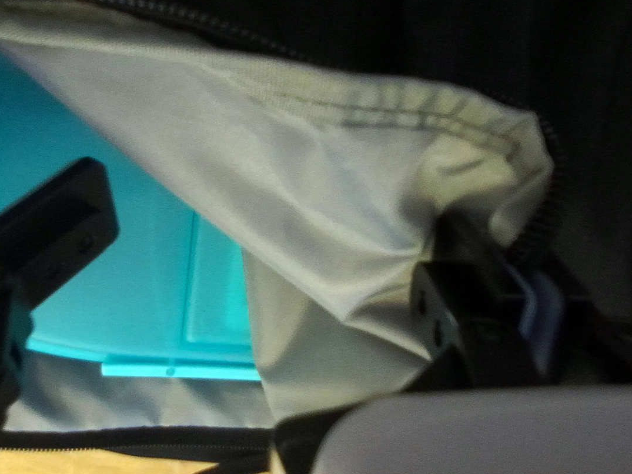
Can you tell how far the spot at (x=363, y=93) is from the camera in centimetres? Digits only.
13.7
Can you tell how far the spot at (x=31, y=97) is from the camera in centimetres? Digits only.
20.3
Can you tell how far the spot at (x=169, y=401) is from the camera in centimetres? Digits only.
25.9
